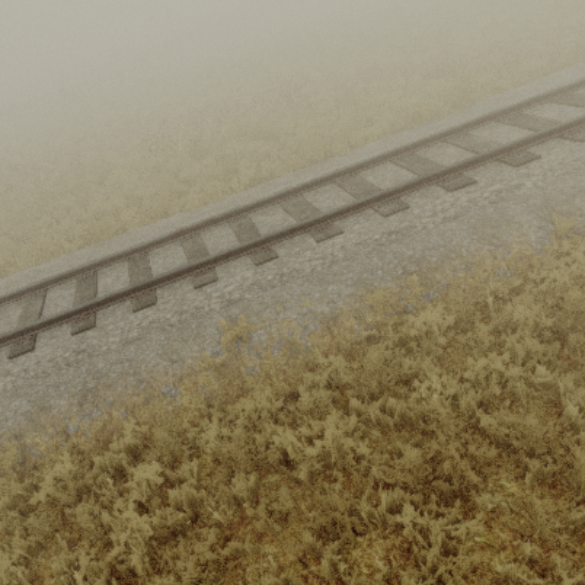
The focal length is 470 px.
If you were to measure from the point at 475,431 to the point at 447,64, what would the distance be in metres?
13.2

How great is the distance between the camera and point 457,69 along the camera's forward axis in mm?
15696

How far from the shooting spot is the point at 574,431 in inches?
186

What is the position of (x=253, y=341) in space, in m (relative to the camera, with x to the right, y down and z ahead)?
(-0.58, 0.68, 6.64)

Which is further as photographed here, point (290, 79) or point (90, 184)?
point (290, 79)

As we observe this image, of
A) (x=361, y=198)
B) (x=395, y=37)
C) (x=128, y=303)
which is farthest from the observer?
(x=395, y=37)

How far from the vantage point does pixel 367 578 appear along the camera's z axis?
441cm

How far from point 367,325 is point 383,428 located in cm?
155

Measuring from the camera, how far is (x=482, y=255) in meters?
7.24

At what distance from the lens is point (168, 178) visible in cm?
1331

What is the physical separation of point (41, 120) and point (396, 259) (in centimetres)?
3130

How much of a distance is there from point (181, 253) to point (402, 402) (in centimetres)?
508

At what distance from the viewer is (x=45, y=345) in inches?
282

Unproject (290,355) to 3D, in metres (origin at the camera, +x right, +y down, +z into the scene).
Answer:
(-0.07, 0.87, 6.55)

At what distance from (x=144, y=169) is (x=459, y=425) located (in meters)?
12.9

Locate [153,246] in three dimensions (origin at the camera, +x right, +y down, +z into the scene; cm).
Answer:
(-282, -94, 905)

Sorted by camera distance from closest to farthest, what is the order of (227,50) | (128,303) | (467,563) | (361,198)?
(467,563)
(128,303)
(361,198)
(227,50)

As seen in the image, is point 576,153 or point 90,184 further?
point 90,184

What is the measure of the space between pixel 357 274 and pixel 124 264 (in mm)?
4615

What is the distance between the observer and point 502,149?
8843 mm

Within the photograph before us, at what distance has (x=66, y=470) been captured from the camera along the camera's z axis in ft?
17.1

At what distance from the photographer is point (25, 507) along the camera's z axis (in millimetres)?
5426

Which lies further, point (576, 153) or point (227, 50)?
point (227, 50)
